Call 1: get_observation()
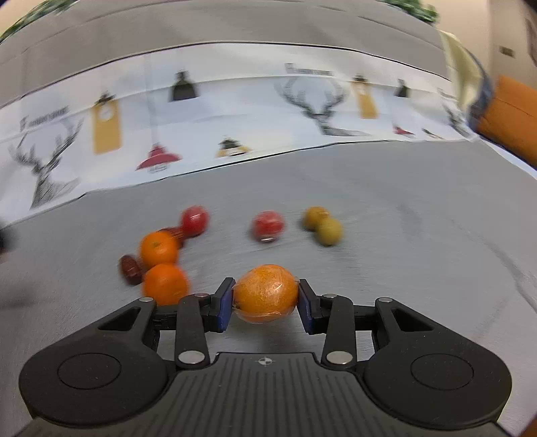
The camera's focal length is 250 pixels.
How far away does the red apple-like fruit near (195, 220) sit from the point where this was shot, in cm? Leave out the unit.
24.8
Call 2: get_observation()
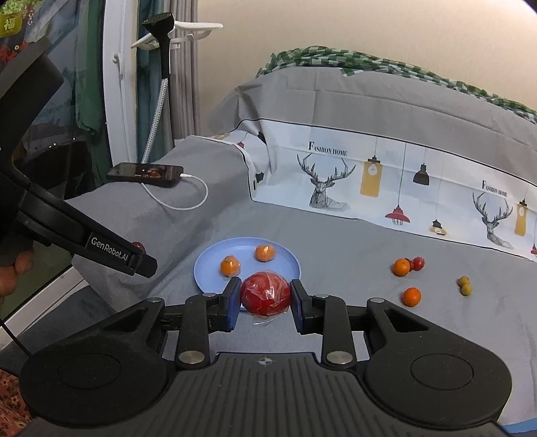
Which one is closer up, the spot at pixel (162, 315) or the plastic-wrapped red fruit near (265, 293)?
spot at pixel (162, 315)
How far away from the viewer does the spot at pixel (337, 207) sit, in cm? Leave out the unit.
73.5
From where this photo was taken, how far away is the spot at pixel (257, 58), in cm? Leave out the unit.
91.9
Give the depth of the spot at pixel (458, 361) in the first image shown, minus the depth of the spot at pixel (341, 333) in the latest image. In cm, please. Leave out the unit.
-2.5
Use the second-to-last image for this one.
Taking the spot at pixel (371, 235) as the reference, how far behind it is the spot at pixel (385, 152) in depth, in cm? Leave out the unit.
20.8
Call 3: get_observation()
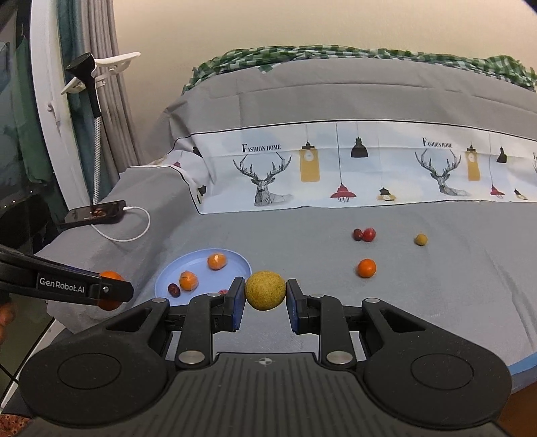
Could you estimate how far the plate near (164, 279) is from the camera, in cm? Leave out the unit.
50.3
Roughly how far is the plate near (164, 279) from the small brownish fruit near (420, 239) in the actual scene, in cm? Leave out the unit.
58.3
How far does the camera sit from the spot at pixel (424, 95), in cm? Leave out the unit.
64.8
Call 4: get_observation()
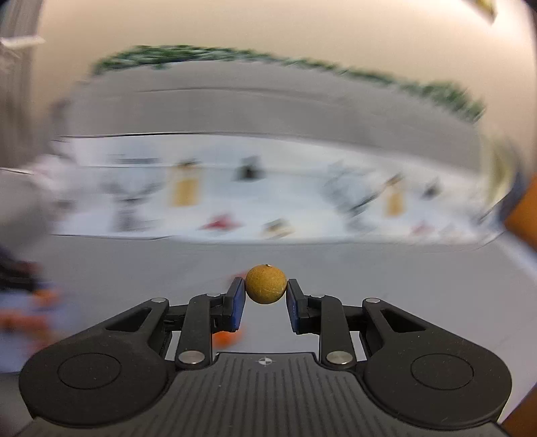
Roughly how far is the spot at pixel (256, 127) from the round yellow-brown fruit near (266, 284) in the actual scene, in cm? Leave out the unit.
58.7
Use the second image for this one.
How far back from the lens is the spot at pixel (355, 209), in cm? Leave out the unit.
72.9
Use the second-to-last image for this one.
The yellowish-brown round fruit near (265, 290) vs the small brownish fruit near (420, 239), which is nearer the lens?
yellowish-brown round fruit
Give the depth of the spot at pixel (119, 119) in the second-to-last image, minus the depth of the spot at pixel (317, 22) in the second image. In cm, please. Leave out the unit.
21.8
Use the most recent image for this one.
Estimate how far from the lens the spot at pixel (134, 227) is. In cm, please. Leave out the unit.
55.6
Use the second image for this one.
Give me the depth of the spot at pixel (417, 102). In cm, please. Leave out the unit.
63.4
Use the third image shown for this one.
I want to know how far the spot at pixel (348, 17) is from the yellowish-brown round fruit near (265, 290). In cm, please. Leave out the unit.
107.1
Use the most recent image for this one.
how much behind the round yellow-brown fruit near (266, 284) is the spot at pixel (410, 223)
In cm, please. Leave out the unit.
58.4
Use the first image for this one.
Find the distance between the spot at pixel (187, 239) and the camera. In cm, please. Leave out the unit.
25.2
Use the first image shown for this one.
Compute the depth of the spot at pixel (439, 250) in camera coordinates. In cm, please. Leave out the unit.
22.4
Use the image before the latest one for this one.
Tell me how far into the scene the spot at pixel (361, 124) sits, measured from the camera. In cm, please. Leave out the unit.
73.3
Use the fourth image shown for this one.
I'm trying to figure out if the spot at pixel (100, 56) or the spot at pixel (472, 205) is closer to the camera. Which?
spot at pixel (100, 56)
